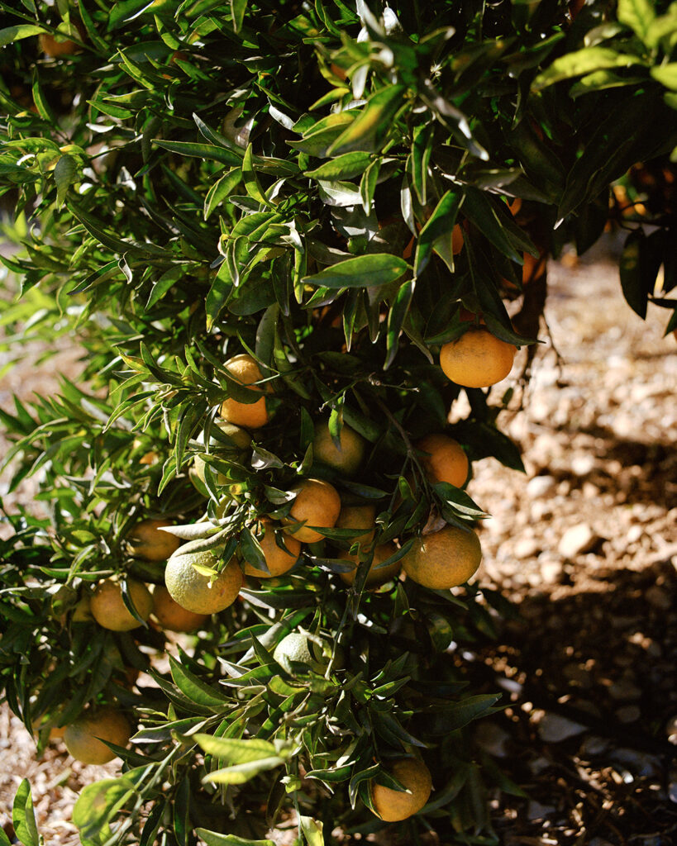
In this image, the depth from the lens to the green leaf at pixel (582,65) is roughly 650 mm.
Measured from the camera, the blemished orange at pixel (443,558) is 850 mm away.
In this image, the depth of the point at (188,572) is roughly 860 mm.
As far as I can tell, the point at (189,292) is 964 mm from the camera.
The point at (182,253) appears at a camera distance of 881 mm.
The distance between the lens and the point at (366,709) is 852 mm.
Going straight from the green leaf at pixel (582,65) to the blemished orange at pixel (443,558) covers 408 mm.
